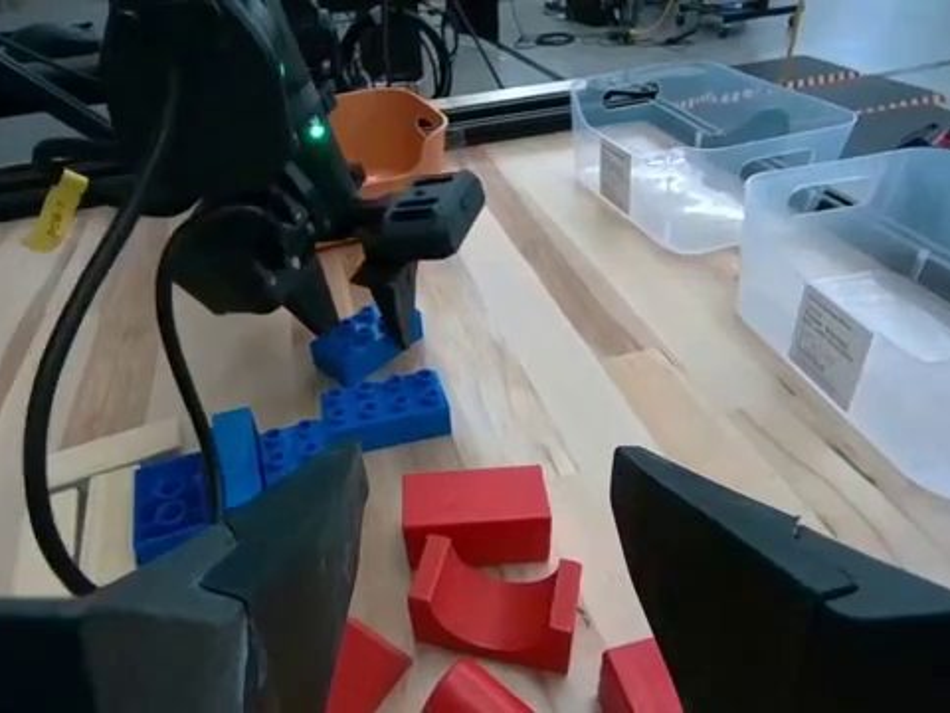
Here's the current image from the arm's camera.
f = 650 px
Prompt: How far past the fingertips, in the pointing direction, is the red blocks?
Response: 124mm

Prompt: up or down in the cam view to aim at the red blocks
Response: down

